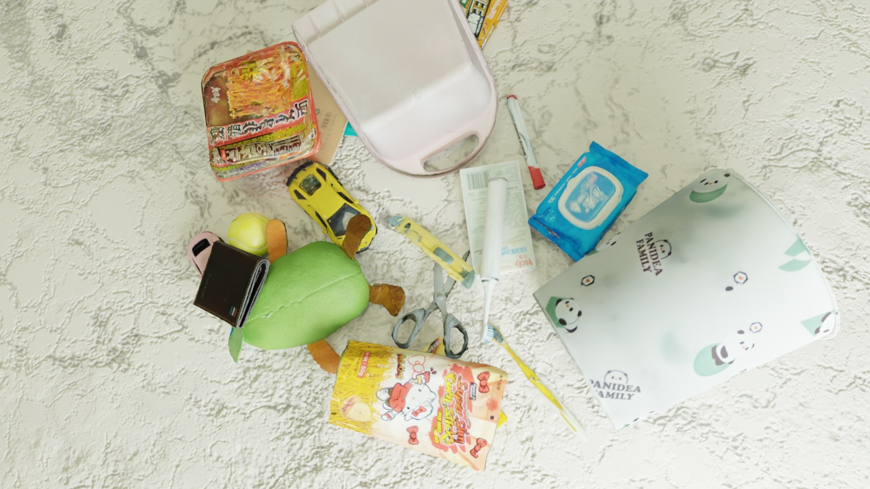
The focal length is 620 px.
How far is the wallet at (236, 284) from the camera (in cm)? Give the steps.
Opposite edges: (243, 250), (216, 316)
True span parallel to the image plane ≈ 9.6 cm
Span in pixels = √((243 − 216)² + (316 − 250)²) = 71 px
Depth = focal length × true span ÷ span in pixels = 620 × 9.6 ÷ 71 = 83.8 cm
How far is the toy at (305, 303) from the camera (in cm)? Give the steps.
Opposite edges: (366, 216), (235, 361)
True span parallel to the image plane ≈ 26.4 cm
Span in pixels = √((366 − 235)² + (361 − 216)²) = 195 px
Depth = focal length × true span ÷ span in pixels = 620 × 26.4 ÷ 195 = 83.9 cm
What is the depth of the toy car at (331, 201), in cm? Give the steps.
Opposite edges: (297, 167), (368, 247)
True span parallel to the image plane ≈ 15.3 cm
Span in pixels = √((368 − 297)² + (247 − 167)²) = 107 px
Depth = focal length × true span ÷ span in pixels = 620 × 15.3 ÷ 107 = 88.7 cm
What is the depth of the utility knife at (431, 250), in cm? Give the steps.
Opposite edges: (393, 216), (473, 283)
True span parallel to the image plane ≈ 14.3 cm
Span in pixels = √((473 − 393)² + (283 − 216)²) = 104 px
Depth = focal length × true span ÷ span in pixels = 620 × 14.3 ÷ 104 = 85.2 cm
